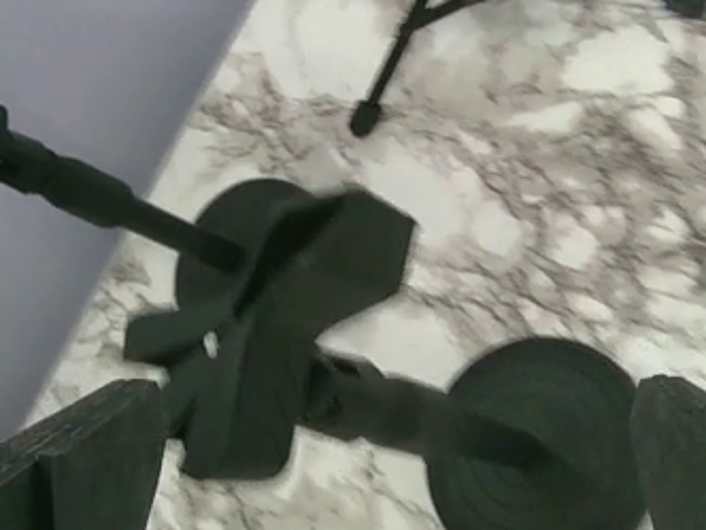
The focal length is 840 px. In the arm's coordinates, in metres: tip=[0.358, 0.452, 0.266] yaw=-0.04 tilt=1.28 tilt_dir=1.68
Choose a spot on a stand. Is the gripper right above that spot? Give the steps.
Stand: pixel (541, 488)
Where the gripper would land: (679, 523)
Gap right in the picture ~ -0.055 m
Gap up in the picture ~ 0.017 m
Picture right, in the arm's axes = (cos(yaw), sin(yaw)) = (cos(-0.04), sin(-0.04)) = (0.999, -0.040)
Picture up, in the arm's axes = (-sin(yaw), cos(yaw)) = (0.040, 0.999)
Move = gap right * picture right + gap up * picture up = -0.055 * (0.999, -0.040) + 0.017 * (0.040, 0.999) = (-0.054, 0.019) m
Goal = tip + move = (0.358, 0.452) + (-0.054, 0.019) = (0.304, 0.471) m
Distance to move = sqrt((-0.054)**2 + 0.019**2) = 0.057 m
Lined up (within 0.02 m)? 0.057 >= 0.02, so no
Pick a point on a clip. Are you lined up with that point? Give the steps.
Clip: pixel (277, 333)
Where the gripper would land: (679, 523)
Gap right in the picture ~ -0.045 m
Gap up in the picture ~ 0.026 m
Picture right, in the arm's axes = (cos(yaw), sin(yaw)) = (cos(-0.04), sin(-0.04)) = (0.999, -0.040)
Picture up, in the arm's axes = (-sin(yaw), cos(yaw)) = (0.040, 0.999)
Move = gap right * picture right + gap up * picture up = -0.045 * (0.999, -0.040) + 0.026 * (0.040, 0.999) = (-0.044, 0.028) m
Goal = tip + move = (0.358, 0.452) + (-0.044, 0.028) = (0.314, 0.480) m
Distance to move = sqrt((-0.044)**2 + 0.028**2) = 0.052 m
Lined up (within 0.02 m)? 0.052 >= 0.02, so no
